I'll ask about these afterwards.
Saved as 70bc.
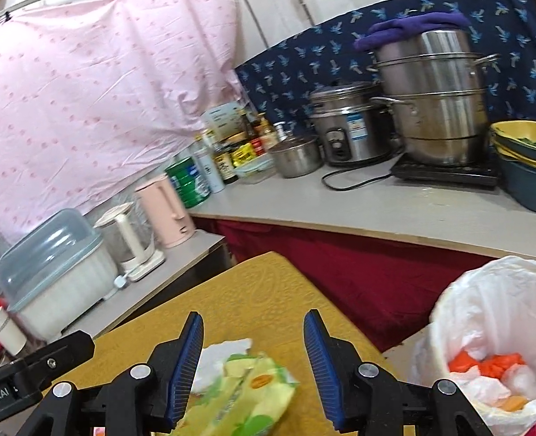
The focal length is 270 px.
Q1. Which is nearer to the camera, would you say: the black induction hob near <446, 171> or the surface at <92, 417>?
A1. surface at <92, 417>

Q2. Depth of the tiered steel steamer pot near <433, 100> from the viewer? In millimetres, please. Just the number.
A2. 462

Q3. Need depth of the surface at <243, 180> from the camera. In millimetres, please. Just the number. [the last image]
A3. 1143

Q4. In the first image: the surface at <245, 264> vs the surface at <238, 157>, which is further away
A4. surface at <238, 157>

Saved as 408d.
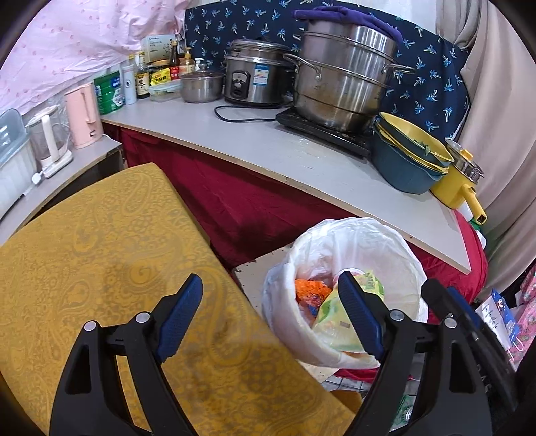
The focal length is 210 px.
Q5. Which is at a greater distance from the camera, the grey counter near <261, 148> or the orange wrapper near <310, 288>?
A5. grey counter

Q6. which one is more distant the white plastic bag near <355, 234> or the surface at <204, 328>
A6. white plastic bag near <355, 234>

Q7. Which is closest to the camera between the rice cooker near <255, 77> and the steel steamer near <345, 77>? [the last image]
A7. steel steamer

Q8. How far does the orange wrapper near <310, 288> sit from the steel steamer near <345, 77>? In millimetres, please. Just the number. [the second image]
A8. 479

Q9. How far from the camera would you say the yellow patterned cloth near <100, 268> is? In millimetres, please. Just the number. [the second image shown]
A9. 231

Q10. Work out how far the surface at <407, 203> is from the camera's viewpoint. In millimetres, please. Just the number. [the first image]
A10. 538

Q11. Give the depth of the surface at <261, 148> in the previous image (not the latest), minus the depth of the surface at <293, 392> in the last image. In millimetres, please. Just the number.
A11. 1036

